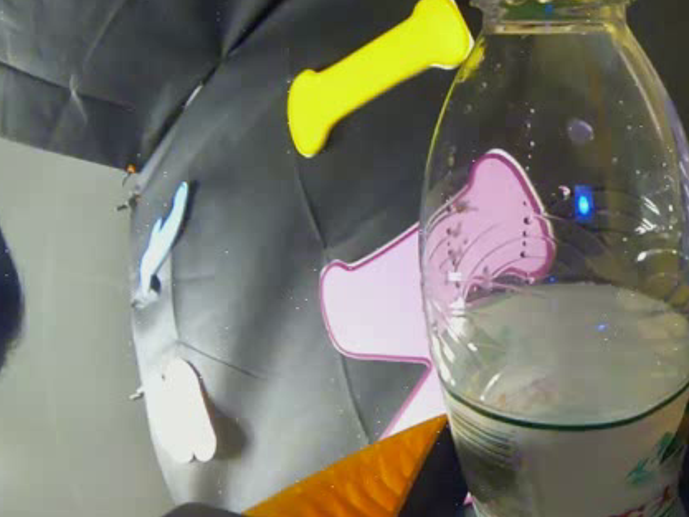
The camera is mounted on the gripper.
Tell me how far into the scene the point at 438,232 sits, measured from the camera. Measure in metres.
About 0.098 metres.
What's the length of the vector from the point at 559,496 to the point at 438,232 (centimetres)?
About 6.9 centimetres.
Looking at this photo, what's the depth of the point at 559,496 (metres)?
About 0.099 metres.
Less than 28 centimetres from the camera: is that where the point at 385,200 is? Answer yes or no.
No.
